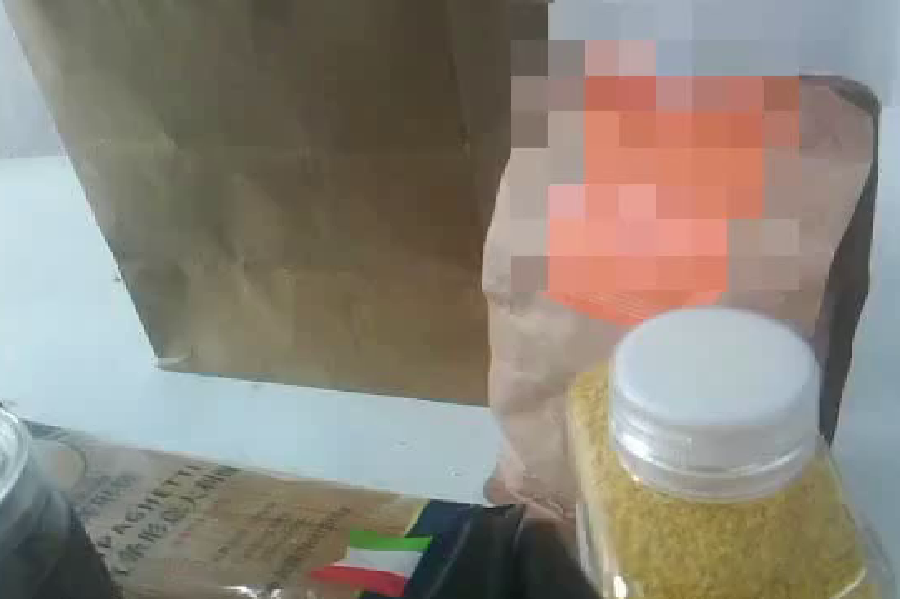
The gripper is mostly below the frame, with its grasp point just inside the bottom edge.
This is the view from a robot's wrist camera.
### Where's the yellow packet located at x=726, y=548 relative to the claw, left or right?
Right, as far as I can tell.

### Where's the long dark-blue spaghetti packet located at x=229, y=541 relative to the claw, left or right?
Left, as far as I can tell.

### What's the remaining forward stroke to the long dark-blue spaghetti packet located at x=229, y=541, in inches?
Around 7.9 inches to go.

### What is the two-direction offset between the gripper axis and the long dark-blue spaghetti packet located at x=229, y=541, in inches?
It's 4.6 inches left and 4.7 inches down in the gripper's frame.

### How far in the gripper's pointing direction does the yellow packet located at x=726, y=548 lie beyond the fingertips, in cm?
Something like 3.6 centimetres.

